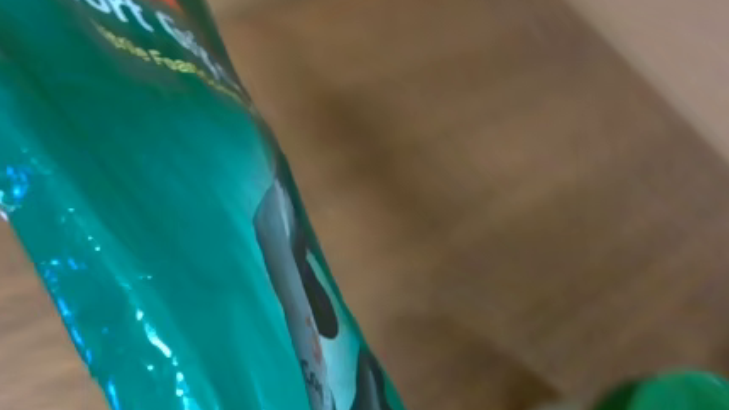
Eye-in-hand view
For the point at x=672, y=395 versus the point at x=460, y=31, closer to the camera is the point at x=672, y=395.
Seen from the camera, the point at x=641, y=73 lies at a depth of 43.5cm.
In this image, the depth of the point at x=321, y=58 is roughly 35.6cm.
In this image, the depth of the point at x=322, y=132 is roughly 32.8cm.
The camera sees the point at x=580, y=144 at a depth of 38.2cm.
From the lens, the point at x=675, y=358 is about 31.9cm away.
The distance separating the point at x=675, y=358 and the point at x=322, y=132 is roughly 23.4cm.
